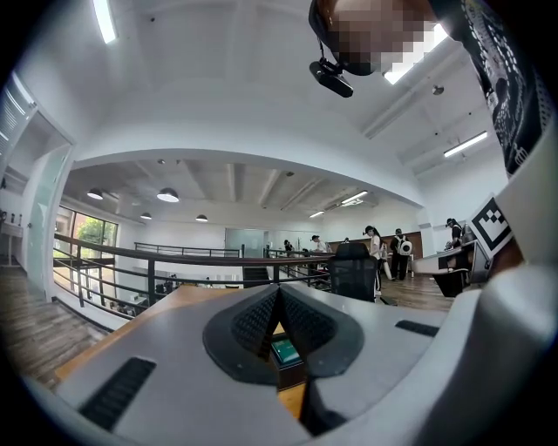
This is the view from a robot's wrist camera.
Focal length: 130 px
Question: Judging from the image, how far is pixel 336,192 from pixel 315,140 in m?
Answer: 3.96 m

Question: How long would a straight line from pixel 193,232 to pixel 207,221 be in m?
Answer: 0.81 m

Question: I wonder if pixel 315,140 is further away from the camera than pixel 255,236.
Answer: no

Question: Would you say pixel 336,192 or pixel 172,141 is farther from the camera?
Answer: pixel 336,192

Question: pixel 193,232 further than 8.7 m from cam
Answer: no

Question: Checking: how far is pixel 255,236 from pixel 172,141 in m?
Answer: 5.73 m

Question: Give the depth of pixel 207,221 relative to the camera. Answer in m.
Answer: 5.56 m

